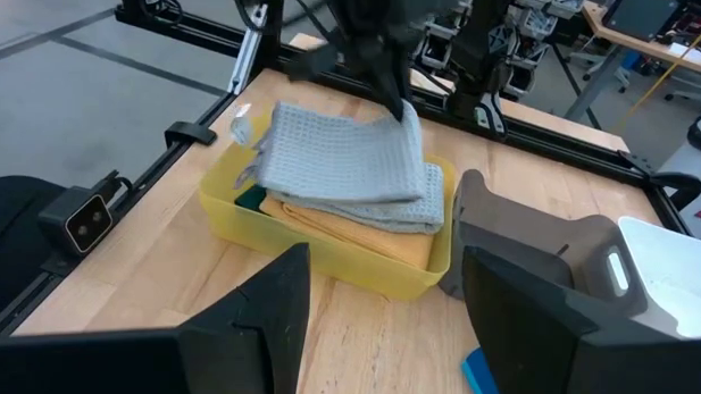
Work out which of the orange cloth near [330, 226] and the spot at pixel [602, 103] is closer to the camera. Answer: The orange cloth near [330, 226]
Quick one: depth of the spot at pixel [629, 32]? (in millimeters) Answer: 1848 mm
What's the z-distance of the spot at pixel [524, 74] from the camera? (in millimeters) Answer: 2134 mm
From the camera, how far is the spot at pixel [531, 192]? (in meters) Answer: 0.571 m
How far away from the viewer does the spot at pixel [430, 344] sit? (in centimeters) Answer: 35.6 cm
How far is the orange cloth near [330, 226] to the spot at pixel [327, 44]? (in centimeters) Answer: 17.4 cm
